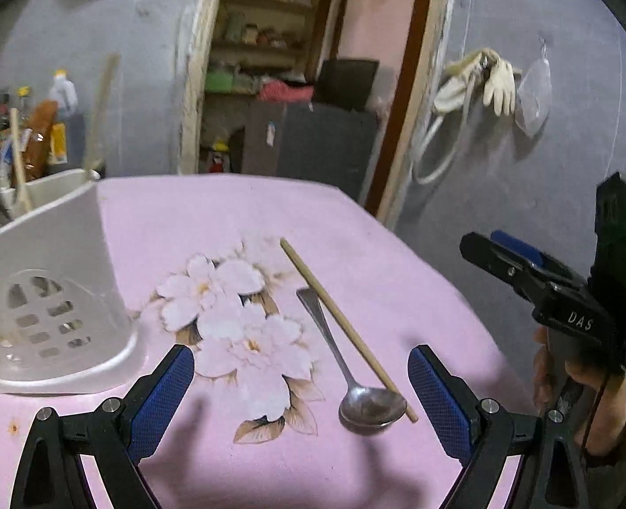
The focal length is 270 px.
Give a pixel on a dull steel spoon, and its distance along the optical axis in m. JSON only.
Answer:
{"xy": [353, 387], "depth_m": 0.177}

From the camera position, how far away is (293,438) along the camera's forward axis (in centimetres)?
13.6

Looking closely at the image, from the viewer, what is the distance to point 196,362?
0.163m

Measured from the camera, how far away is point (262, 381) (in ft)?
0.538

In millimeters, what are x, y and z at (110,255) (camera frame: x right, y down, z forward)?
(-216, -3, 231)

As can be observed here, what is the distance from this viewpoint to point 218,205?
0.357 m

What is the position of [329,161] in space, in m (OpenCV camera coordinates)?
(0.077, -0.426, 1.200)

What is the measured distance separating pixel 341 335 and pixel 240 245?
5.83 inches

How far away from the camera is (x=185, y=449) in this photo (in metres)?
0.112

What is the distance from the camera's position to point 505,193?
66.9cm

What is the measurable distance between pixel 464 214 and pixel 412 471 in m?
0.876

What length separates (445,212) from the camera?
89.8 cm

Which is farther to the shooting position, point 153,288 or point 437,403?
point 153,288

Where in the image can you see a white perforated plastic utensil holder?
(45, 301)

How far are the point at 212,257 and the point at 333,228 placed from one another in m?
0.174

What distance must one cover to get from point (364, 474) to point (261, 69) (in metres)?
2.045

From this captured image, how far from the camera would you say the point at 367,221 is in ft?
1.385

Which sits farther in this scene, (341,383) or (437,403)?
(341,383)

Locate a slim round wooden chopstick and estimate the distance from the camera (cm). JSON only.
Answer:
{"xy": [347, 328], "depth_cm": 22.7}

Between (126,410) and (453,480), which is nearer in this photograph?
(126,410)
